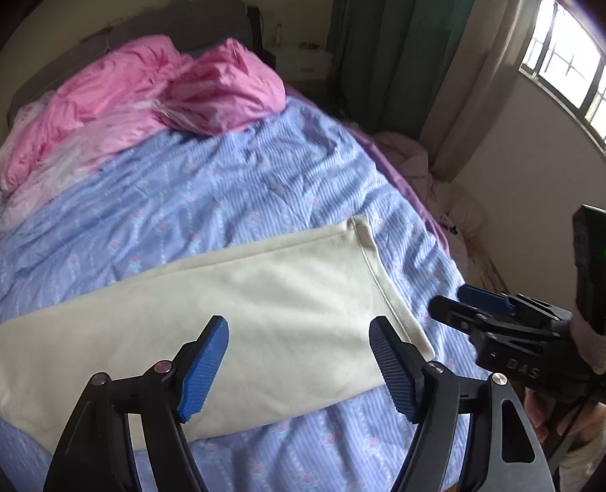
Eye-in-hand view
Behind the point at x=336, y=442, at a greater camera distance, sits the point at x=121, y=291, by 5.8 centimetres.
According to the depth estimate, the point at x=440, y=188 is 111.1 centimetres from the camera.
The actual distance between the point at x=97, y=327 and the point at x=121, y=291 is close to 7.3 centimetres.
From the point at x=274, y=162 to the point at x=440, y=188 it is 103.8 centimetres.
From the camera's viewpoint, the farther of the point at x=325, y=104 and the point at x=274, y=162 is the point at x=325, y=104.
